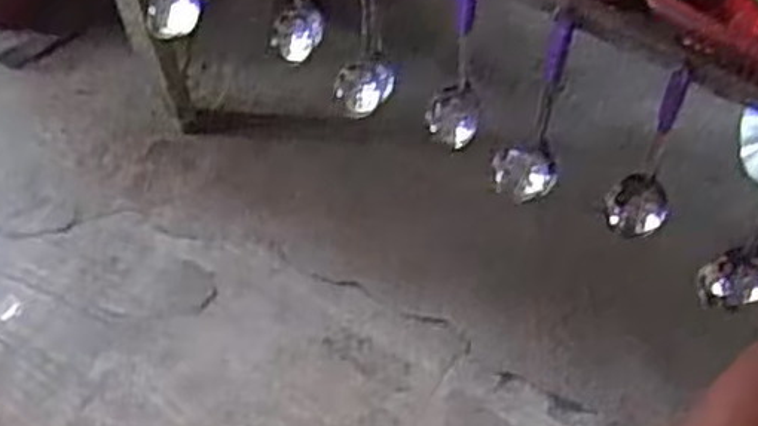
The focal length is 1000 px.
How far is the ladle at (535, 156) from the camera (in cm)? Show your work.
Edge pixels: (557, 11), (536, 200)
Real span ≈ 21.0 cm
Apparent span = sqrt((557 - 536)^2 + (200 - 11)^2) = 190 px
Distance = focal length * real span / apparent span = 1000 * 21.0 / 190 = 110.5 cm
